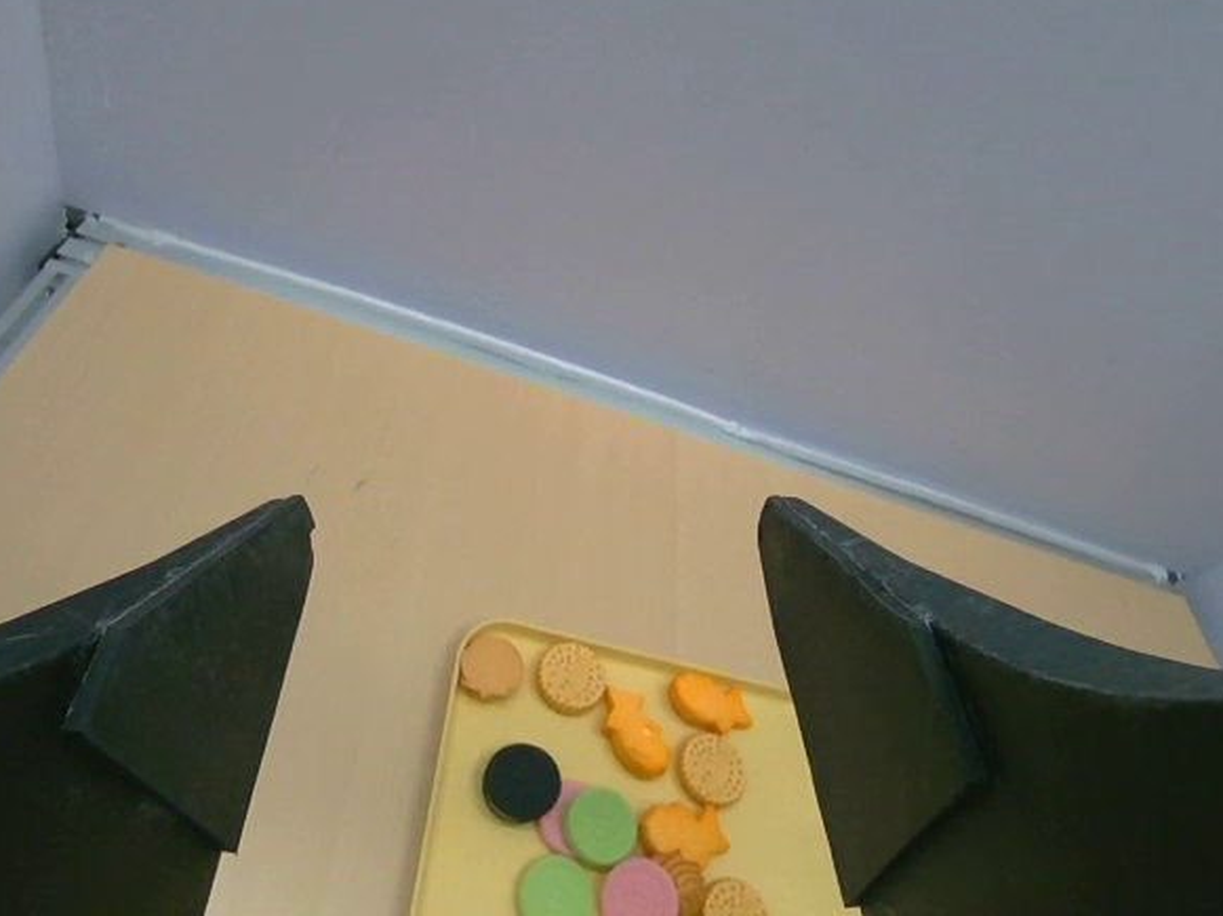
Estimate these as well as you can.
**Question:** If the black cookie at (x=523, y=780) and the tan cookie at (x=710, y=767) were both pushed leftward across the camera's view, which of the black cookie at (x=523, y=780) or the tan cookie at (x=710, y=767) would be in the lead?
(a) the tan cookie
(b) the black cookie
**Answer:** (b)

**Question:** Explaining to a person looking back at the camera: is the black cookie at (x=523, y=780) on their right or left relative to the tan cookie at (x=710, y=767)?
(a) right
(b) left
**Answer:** (a)

